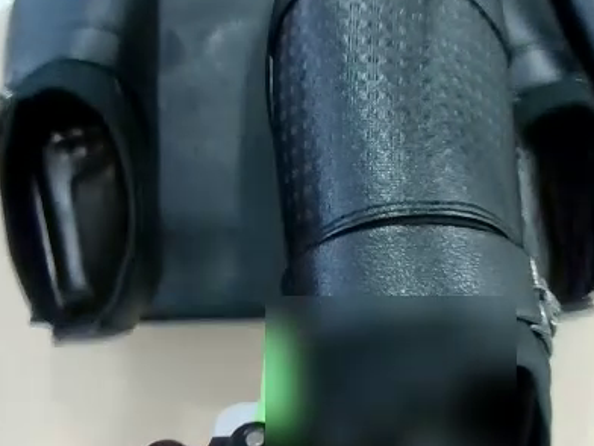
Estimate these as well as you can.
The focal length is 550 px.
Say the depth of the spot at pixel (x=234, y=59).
30.6 centimetres
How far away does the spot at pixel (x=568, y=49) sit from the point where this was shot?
25.0 centimetres
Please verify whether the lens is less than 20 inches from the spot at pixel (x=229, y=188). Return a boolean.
true
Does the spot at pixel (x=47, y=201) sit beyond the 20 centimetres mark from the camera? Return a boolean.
true
